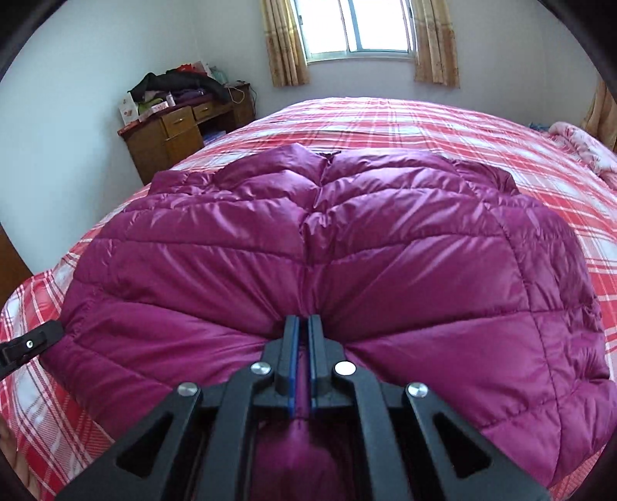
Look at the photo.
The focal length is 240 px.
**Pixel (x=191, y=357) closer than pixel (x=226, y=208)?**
yes

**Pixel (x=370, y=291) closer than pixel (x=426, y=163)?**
yes

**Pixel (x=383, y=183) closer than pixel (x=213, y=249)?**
no

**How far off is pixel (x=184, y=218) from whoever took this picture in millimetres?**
155 mm

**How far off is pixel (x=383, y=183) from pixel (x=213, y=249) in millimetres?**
124 mm

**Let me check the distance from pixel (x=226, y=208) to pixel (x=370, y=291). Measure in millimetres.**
107 mm

